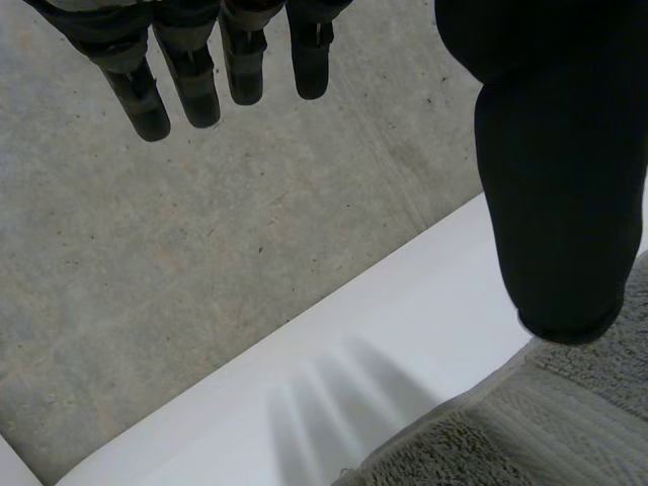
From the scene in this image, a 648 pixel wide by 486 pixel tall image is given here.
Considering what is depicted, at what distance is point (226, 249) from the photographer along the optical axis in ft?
1.653

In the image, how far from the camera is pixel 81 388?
18.63 inches

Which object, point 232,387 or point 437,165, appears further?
point 437,165

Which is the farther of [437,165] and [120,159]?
[437,165]

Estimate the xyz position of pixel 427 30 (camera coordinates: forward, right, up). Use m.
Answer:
(0.551, 0.143, 0.301)

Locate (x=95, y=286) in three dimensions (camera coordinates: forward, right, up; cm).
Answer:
(47.2, -27.4, -4.7)

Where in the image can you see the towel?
(547, 415)

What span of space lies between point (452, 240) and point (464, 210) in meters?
0.110

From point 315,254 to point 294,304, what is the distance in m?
0.071

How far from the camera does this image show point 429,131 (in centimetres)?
55.8

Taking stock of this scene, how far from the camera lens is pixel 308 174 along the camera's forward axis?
52.3 cm

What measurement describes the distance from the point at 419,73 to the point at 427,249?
0.257 meters

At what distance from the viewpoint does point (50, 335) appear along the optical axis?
46.4 cm

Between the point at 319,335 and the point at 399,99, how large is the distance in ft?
1.121

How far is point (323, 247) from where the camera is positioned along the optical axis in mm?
532

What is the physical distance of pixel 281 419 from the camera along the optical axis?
0.957 ft

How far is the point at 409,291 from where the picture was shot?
383mm

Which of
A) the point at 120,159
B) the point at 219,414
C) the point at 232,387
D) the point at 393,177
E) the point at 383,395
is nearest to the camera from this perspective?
the point at 383,395
